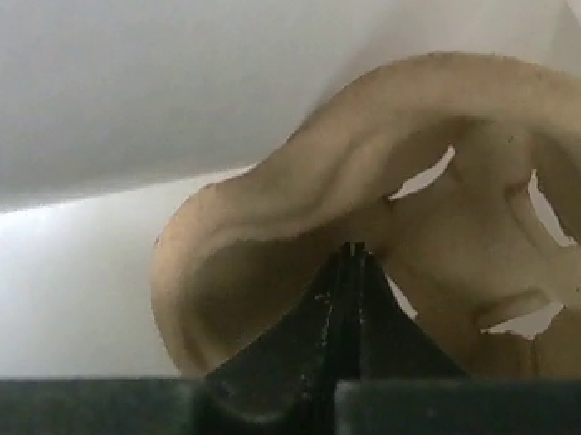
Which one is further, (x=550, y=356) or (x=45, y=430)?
(x=550, y=356)

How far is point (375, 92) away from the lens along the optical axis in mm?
125

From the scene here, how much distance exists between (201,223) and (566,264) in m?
0.08

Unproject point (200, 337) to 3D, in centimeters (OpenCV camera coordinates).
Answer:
(-1.9, 2.5, 14.3)

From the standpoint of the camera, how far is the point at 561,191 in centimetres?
13.1

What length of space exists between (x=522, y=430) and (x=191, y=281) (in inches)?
4.36

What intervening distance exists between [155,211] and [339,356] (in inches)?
6.05

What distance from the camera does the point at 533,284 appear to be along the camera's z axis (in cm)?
14.4

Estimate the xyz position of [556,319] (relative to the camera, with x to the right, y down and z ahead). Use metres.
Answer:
(0.063, 0.024, 0.148)

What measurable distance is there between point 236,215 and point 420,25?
107 mm

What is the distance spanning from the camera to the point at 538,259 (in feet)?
0.47

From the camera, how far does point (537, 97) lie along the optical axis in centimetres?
11.7

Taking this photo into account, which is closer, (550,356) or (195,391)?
(195,391)

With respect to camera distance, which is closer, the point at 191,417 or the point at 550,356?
the point at 191,417

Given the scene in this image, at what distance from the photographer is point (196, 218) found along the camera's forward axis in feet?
0.44

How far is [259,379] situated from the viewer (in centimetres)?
8.3

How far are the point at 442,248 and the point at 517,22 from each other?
92 millimetres

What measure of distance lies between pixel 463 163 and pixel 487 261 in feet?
0.08

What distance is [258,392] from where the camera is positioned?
0.08 metres

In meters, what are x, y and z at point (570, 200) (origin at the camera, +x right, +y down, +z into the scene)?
(0.058, -0.004, 0.130)

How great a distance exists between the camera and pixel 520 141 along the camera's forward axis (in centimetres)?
13.3
